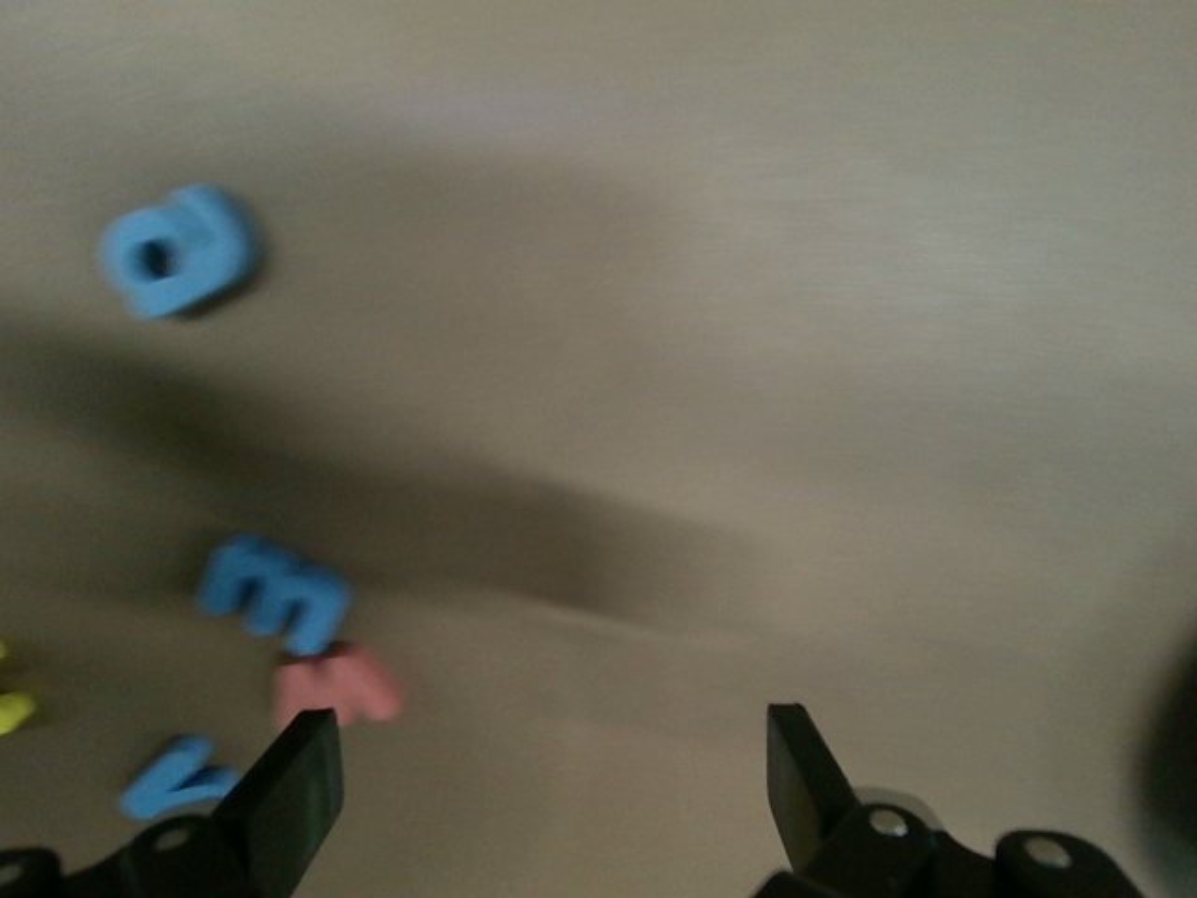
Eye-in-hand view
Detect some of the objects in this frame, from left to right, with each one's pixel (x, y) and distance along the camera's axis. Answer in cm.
- blue letter: [174, 257]; 18.0 cm
- red letter: [346, 680]; 21.1 cm

